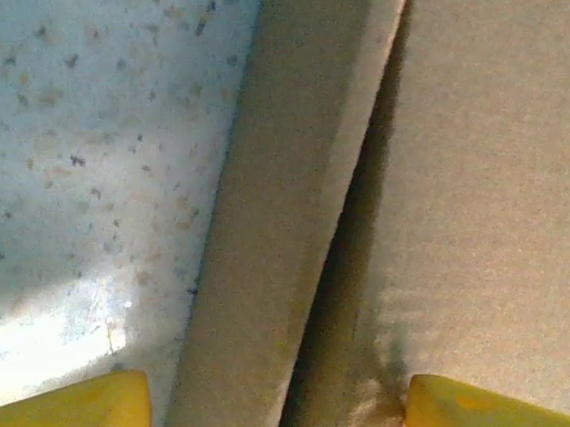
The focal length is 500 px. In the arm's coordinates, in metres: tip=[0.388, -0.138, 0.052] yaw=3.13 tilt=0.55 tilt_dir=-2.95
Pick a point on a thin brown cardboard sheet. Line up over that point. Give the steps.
Thin brown cardboard sheet: at (506, 257)
Spot straight below the gripper: (267, 388)
Error right in the image ≈ 0.054 m
Error up in the image ≈ 0.019 m
Image right, in the arm's axes = (cos(yaw), sin(yaw)) = (cos(3.13), sin(3.13)) = (-1.000, 0.012)
Image up, in the arm's axes = (-sin(yaw), cos(yaw)) = (-0.012, -1.000)
Move = error right × image right + error up × image up = 0.054 × (-1.000, 0.012) + 0.019 × (-0.012, -1.000) = (-0.054, -0.018) m
Goal = tip + move = (0.388, -0.138) + (-0.054, -0.018) = (0.334, -0.156) m
Length of the move = √((-0.054)² + (-0.018)²) = 0.057 m
Lined up to begin with (within 0.02 m)? 0.057 ≥ 0.02, so no
